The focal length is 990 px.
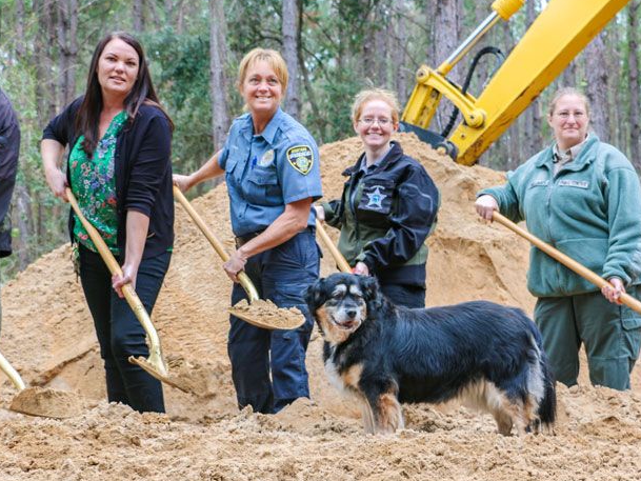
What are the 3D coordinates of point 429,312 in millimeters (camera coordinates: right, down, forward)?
(541, 354, 4909)

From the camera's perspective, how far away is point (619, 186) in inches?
211

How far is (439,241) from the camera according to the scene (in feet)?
26.9

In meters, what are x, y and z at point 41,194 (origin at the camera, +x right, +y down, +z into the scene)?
(-4.82, -0.80, 17.10)

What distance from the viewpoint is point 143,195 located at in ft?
15.8

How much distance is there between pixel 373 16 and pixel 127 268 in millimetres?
19458

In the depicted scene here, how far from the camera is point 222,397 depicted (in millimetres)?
6504

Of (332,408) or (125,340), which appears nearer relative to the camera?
(125,340)

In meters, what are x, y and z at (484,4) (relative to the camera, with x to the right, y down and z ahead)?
(4.88, -7.01, 29.59)

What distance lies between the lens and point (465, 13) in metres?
33.6

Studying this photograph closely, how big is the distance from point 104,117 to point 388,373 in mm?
1911

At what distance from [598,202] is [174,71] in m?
16.0

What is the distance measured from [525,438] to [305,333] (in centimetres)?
142

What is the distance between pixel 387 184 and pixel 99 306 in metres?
1.61

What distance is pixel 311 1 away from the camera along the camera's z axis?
2144 centimetres

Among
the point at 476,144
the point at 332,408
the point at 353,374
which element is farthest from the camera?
the point at 476,144

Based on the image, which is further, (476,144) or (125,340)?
(476,144)

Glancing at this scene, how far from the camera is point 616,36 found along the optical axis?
32.1m

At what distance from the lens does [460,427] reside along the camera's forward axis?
17.5ft

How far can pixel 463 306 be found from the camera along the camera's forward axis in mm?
4997

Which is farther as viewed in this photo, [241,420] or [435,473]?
[241,420]

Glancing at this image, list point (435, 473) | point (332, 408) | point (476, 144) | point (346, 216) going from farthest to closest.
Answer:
point (476, 144) > point (332, 408) > point (346, 216) > point (435, 473)

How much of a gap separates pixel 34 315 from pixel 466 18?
28.1m
